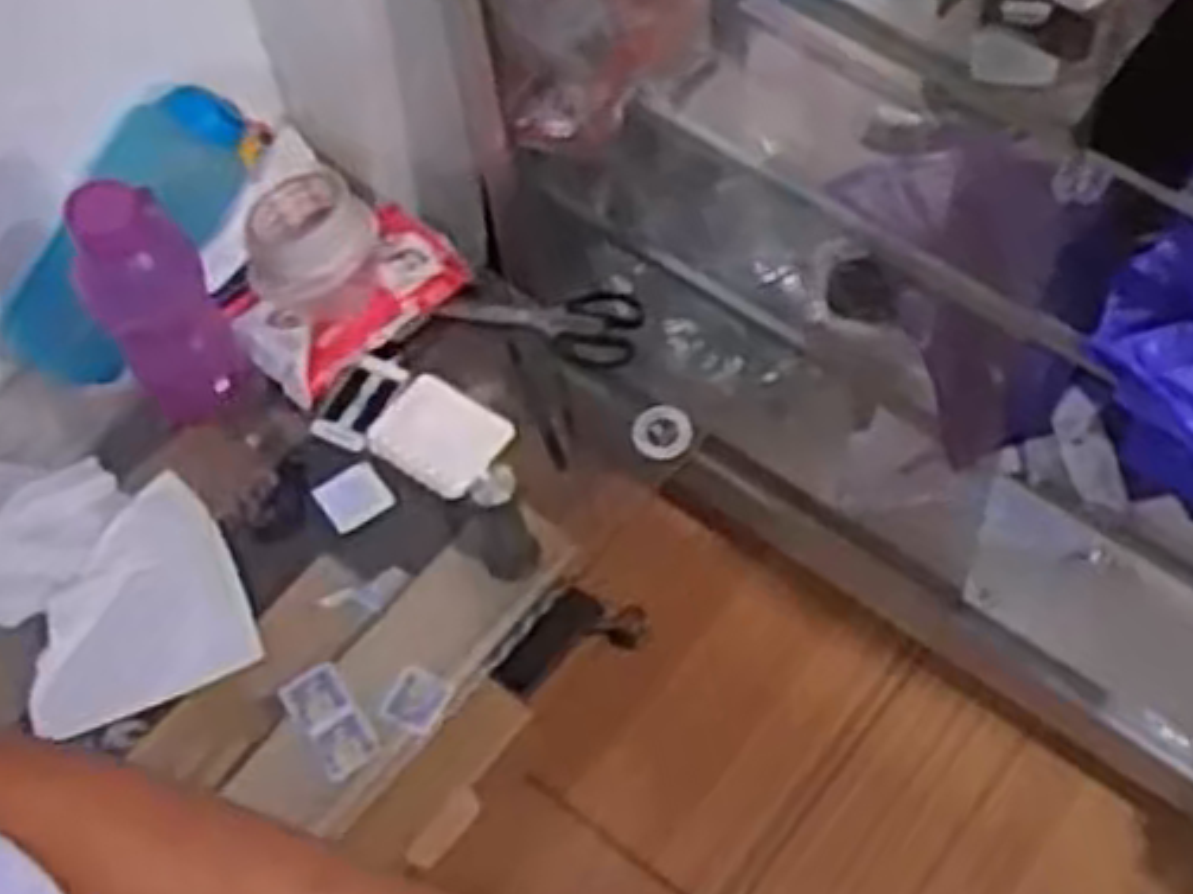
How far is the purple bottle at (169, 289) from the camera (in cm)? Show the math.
Opposite edges: (91, 178), (214, 425)
True size ≈ 21.8 cm
Apparent size = sqrt((214 - 91)^2 + (425 - 178)^2) = 276 px
Focal length ≈ 1640 px
Distance = focal length * true size / apparent size = 1640 * 21.8 / 276 = 129.5 cm
